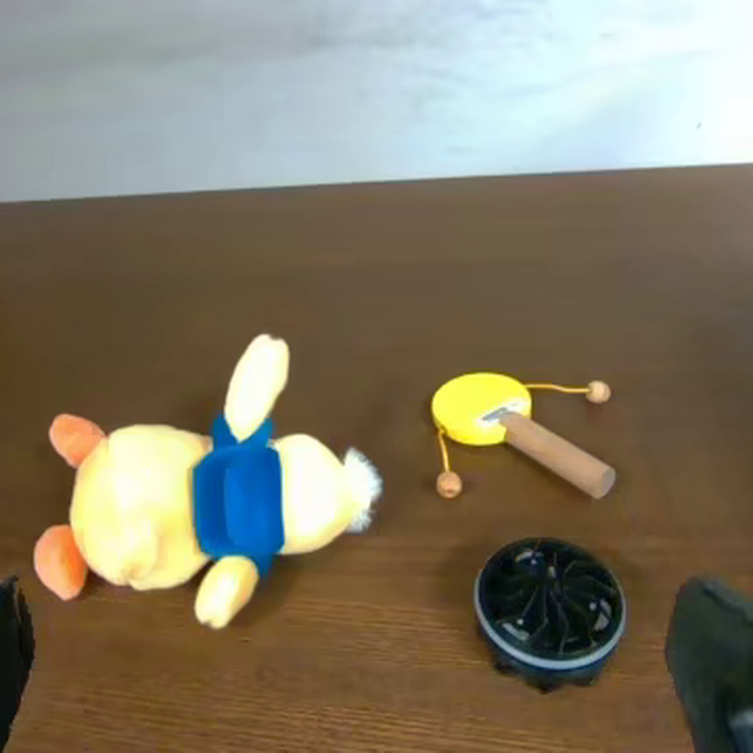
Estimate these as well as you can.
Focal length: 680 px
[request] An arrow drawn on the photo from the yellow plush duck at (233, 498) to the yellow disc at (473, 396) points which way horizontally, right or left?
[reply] Right.
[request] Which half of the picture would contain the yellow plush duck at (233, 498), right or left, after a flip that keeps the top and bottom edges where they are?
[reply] Right.
